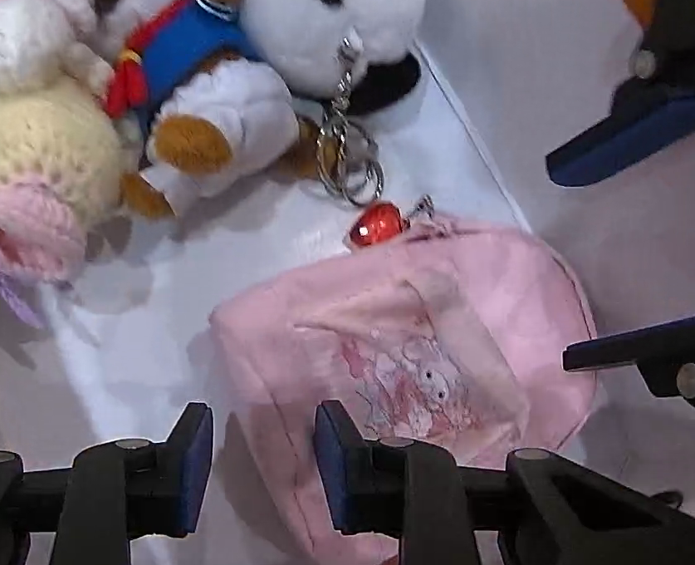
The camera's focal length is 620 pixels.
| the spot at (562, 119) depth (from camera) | 8 in. |
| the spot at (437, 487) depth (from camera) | 4 in. |
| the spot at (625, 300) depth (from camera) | 9 in. |
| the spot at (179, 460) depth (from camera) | 4 in. |
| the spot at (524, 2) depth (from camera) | 8 in. |
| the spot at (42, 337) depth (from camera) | 7 in. |
